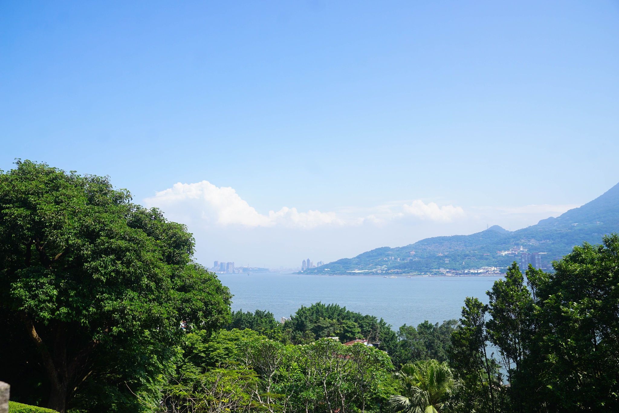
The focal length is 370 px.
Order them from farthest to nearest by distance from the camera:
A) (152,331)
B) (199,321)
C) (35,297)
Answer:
1. (199,321)
2. (152,331)
3. (35,297)

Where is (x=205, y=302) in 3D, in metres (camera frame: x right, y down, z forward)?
(-3.60, 3.30, 12.62)

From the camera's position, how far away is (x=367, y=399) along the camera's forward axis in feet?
43.1

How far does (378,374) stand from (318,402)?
2.46 metres

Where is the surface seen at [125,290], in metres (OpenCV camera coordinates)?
(-4.51, 2.06, 8.99)

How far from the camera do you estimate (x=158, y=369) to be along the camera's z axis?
11.0 m

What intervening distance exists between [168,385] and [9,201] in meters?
8.03

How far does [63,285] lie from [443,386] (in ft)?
40.1

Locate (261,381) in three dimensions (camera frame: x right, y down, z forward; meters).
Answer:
(-1.66, 6.11, 12.76)

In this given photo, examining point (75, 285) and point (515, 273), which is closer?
point (75, 285)

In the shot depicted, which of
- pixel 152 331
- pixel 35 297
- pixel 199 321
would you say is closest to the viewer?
pixel 35 297

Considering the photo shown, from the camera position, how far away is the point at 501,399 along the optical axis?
11672mm

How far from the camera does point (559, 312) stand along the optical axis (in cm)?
933

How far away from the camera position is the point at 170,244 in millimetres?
13586

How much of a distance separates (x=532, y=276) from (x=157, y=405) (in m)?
12.9

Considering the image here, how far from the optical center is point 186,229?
14727 mm

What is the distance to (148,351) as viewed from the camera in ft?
35.9

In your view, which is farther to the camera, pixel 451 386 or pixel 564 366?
pixel 451 386

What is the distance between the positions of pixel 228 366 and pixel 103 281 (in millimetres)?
6670

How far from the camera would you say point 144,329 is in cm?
962

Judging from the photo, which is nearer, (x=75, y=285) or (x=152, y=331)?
(x=75, y=285)

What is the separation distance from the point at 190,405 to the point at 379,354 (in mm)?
6565

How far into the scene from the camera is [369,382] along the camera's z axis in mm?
11859
